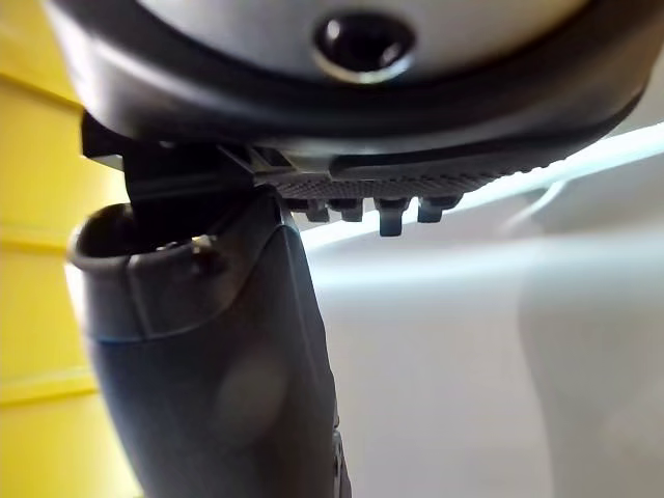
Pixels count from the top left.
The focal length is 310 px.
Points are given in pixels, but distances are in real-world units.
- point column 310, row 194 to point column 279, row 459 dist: 6.3 cm
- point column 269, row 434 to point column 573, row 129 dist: 8.3 cm
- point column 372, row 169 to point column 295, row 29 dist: 2.9 cm
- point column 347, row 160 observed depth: 6.2 cm
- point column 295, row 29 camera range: 4.3 cm
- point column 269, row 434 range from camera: 6.4 cm
